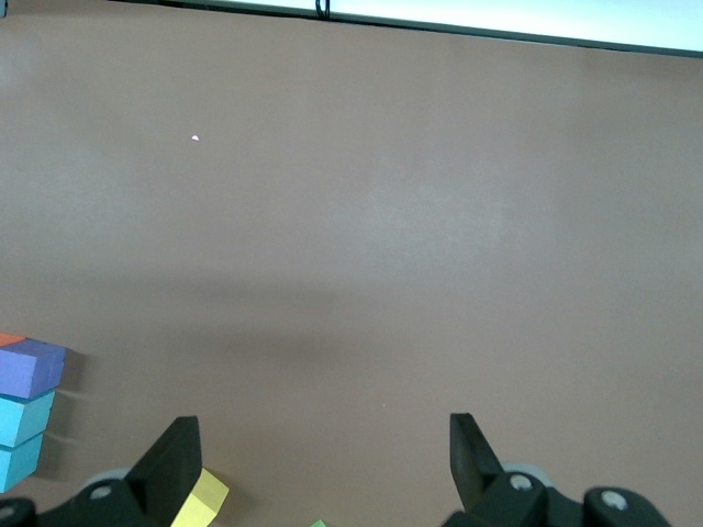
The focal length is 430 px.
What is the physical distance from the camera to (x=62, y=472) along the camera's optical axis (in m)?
0.636

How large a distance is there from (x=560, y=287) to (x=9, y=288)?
812 millimetres

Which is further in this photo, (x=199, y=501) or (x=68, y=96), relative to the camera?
(x=68, y=96)

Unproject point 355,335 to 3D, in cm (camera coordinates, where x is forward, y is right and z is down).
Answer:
(62.1, 0.2, 10.2)

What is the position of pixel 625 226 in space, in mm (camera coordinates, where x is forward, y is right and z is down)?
(610, 393, -56)

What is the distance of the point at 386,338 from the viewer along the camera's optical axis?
24.45 inches

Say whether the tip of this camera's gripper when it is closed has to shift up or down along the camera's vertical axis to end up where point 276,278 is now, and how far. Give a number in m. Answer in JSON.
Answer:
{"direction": "up", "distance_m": 0.041}

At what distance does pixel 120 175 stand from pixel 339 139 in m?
0.325

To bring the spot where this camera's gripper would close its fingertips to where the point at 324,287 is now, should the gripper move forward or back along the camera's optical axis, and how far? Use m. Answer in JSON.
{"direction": "forward", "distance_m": 0.456}

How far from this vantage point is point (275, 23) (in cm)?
60.7

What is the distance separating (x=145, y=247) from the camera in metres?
0.621

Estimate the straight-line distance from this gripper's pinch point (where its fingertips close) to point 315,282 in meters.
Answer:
0.459

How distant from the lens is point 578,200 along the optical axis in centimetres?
61.0

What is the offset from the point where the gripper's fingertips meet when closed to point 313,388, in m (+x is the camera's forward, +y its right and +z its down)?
(0.461, -0.049, 0.121)

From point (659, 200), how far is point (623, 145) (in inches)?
3.75

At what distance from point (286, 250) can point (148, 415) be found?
0.322m

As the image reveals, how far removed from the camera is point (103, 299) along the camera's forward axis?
2.048 feet

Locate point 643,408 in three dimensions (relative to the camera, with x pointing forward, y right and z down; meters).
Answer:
(0.619, 0.425, 0.212)

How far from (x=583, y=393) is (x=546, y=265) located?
19.8cm

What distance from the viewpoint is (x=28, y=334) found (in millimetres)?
628

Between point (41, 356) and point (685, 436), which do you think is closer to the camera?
point (41, 356)

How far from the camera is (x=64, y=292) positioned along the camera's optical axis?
0.625 metres

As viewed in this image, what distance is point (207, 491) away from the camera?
0.596 metres

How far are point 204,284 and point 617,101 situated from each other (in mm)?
653
